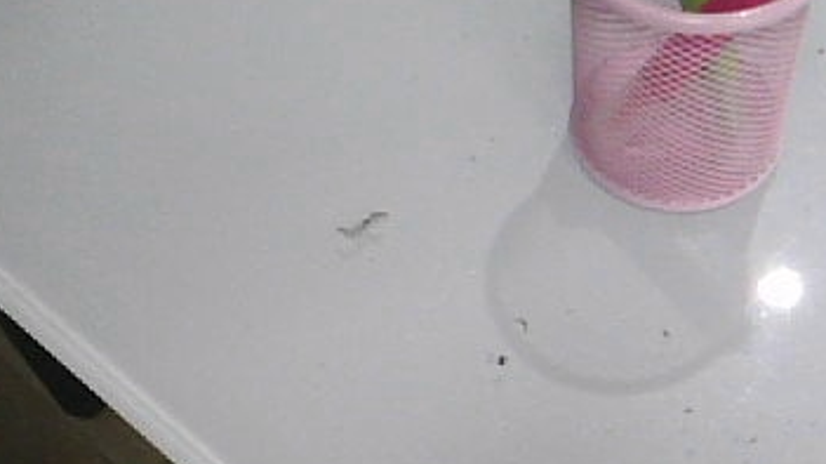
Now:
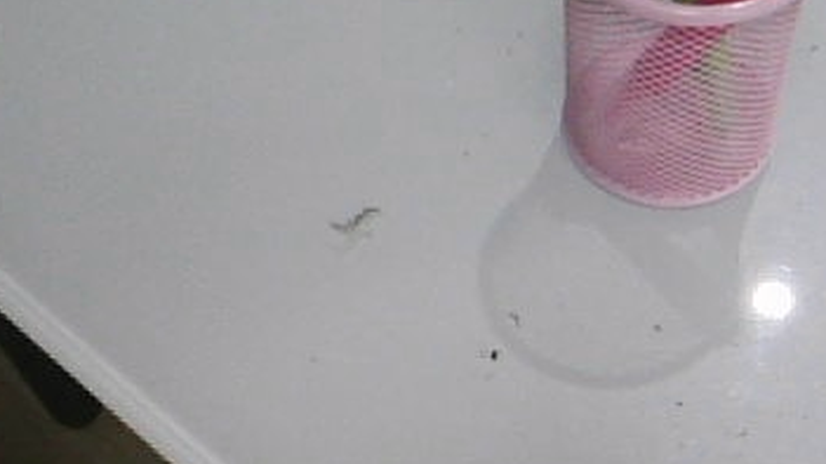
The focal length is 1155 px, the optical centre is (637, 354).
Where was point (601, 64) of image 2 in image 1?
[607, 70]
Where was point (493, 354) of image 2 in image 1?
[500, 360]
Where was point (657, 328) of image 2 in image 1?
[664, 334]
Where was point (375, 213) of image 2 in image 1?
[382, 217]
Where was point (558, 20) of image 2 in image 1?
[565, 21]
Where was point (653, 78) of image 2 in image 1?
[660, 86]
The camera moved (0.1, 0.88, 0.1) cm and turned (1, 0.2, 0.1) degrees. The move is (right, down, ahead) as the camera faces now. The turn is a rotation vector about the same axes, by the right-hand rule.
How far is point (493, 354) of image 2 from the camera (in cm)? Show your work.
Same point in image 1: (500, 360)
Lens distortion: small
Without the rotation = (500, 360) rotated by (-1, -0.2, -0.1) degrees = (496, 380)
Disparity in y = 380 - 354 = 26 px
Pixels from centre = 380 - 354 = 26 px
Depth = (focal length * move down - pixels from centre * move ahead) / disparity = (1155 * 0.88 - 26 * 0.1) / 26 = (1016.4 - 2.6) / 26 = 1013.8 / 26 = 39.0 cm
